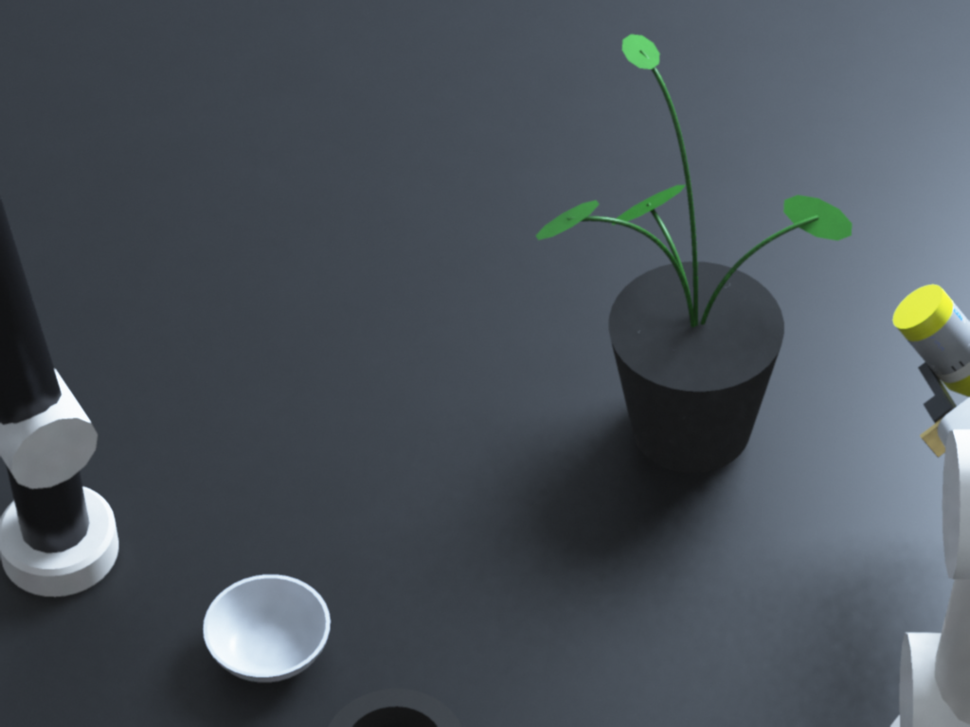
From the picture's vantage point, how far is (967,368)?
7.596 ft

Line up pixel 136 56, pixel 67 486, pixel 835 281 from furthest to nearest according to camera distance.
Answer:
pixel 136 56, pixel 835 281, pixel 67 486

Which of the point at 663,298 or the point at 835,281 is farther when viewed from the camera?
the point at 835,281

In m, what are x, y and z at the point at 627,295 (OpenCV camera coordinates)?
(0.116, -0.055, 2.428)

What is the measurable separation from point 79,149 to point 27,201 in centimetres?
7.8

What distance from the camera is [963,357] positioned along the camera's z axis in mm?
2311

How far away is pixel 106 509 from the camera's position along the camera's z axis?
2.41 meters

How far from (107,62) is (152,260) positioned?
266 millimetres

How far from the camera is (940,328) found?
229.7 cm

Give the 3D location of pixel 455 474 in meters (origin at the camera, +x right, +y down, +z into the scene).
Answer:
(-0.025, 0.092, 2.472)

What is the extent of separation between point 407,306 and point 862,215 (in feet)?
1.37

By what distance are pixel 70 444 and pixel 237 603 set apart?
0.640ft

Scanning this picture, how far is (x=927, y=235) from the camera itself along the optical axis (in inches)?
104.04

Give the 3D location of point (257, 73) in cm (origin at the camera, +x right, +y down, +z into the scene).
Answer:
(-21.4, -27.3, 280.0)

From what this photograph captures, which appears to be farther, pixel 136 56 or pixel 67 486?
pixel 136 56

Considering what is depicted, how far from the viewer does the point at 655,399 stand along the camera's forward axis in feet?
7.83

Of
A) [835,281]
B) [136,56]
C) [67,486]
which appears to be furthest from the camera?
[136,56]

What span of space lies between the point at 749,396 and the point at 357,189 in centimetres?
48.3

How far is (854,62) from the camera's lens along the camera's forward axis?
2792 mm

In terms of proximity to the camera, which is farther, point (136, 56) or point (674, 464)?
point (136, 56)

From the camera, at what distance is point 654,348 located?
2389 millimetres

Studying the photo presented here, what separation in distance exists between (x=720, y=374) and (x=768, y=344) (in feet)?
0.17

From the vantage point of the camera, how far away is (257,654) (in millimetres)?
2349
